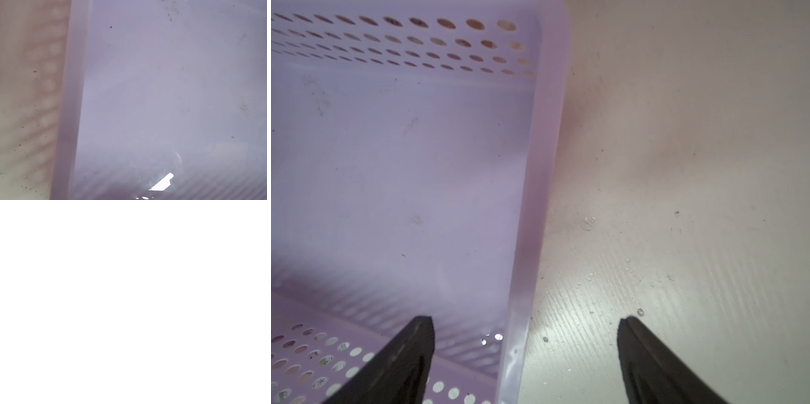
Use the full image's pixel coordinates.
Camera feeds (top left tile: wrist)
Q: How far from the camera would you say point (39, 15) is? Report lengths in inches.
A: Approx. 6.3 in
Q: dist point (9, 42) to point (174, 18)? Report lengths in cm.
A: Approx. 15.9 cm
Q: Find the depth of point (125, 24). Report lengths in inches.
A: Approx. 7.6 in
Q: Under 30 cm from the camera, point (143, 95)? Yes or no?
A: Yes
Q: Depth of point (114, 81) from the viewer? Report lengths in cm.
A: Approx. 18.8 cm
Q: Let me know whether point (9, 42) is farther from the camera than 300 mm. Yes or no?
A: No
